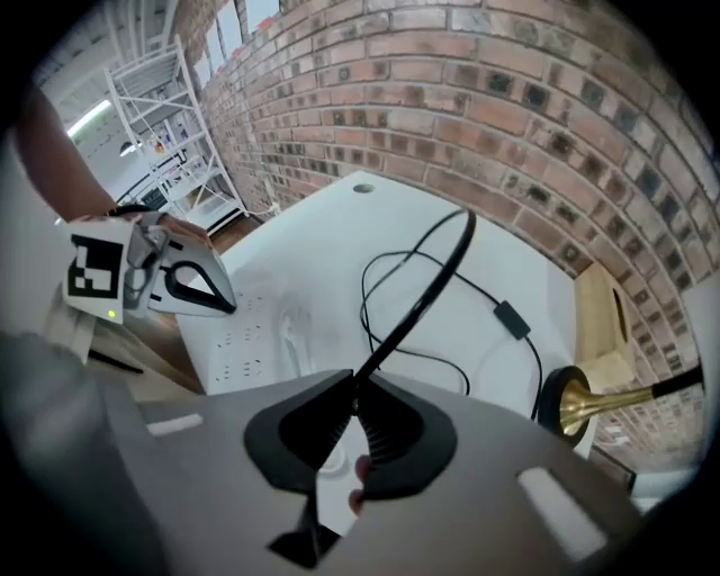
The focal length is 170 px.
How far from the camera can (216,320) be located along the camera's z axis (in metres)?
0.224

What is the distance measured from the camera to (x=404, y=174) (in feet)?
1.313

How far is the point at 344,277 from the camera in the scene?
25.9 cm

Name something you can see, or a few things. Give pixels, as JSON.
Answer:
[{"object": "thin black cord", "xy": [442, 279]}]

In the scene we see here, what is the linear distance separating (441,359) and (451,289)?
10.8cm

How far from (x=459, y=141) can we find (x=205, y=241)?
471 mm

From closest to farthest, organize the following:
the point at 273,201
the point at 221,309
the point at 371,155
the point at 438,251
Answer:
the point at 221,309 < the point at 438,251 < the point at 371,155 < the point at 273,201

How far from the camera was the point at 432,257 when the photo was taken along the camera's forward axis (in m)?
0.274

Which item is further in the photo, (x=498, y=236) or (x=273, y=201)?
(x=273, y=201)

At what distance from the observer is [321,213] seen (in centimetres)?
35.5

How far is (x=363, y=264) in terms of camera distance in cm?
27.2

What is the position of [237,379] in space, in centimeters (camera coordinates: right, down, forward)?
(-15.7, 12.3, 17.8)

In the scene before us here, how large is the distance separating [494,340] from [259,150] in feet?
3.983

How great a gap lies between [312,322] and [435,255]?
228 mm

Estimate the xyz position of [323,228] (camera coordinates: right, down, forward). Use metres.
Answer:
(-0.070, -0.113, 0.324)

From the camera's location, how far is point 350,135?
39.9 cm

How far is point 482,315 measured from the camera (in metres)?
0.215

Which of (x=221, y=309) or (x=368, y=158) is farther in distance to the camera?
(x=368, y=158)
